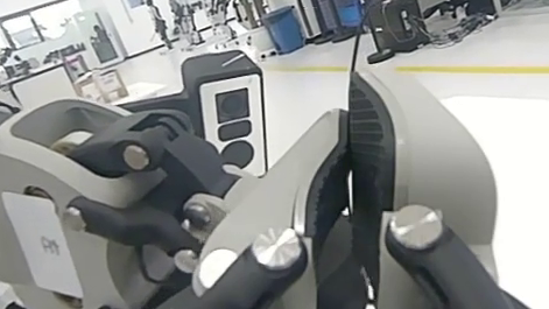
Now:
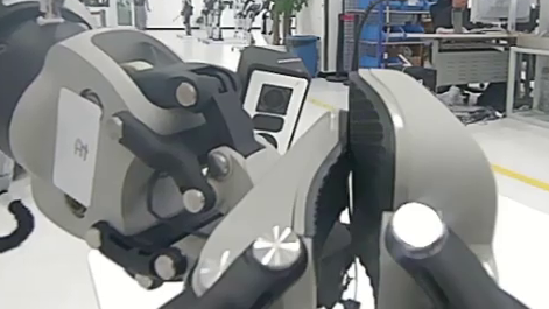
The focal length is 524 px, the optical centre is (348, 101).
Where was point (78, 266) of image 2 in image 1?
hidden
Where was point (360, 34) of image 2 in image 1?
out of view
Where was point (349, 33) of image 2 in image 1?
out of view
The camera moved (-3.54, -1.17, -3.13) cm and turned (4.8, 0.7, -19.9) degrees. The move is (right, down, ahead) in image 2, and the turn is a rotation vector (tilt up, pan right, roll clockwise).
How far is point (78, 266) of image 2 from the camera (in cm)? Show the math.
In image 1: hidden, so can't triangulate
Depth ≈ 189.6 cm
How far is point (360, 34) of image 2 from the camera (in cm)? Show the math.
In image 1: out of view, so can't triangulate
Depth ≈ 496.6 cm
